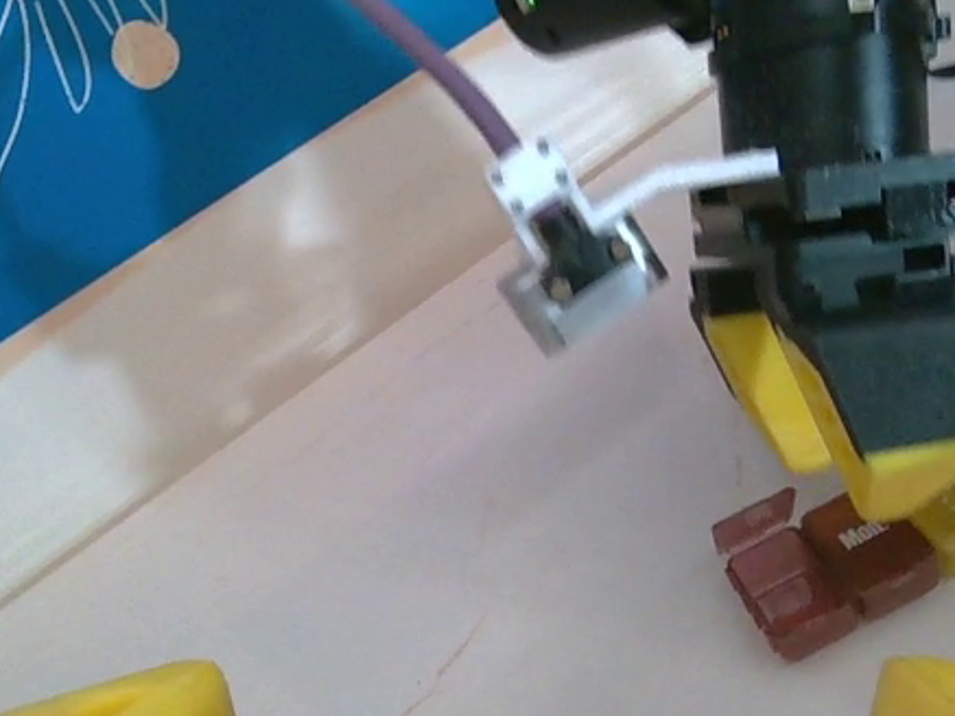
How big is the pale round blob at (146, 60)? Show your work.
Actual size ~ 3.5 cm
Opposite edges: (146, 22), (146, 88)
Apparent size = 88 - 22 = 66 px
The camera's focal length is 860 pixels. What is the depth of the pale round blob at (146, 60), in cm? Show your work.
Depth = focal length * actual size / apparent size = 860 * 3.5 / 66 = 45.6 cm
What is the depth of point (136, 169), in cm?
49.8
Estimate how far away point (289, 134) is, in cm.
53.4
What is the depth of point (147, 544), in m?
0.501
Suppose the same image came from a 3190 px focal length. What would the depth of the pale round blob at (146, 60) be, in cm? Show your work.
Depth = focal length * actual size / apparent size = 3190 * 3.5 / 66 = 169.2 cm
